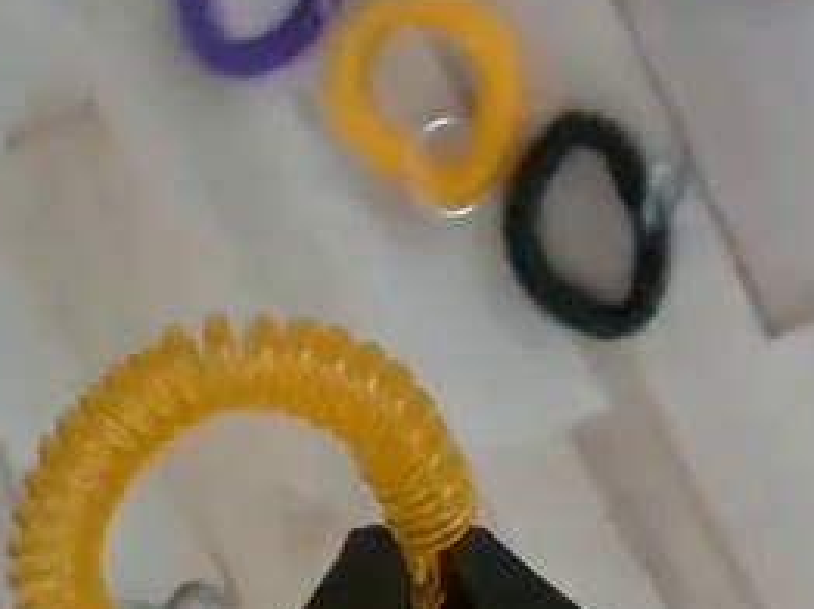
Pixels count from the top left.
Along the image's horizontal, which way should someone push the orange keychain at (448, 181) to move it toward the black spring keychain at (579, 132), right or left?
right
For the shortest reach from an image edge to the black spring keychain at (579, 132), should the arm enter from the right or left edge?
right
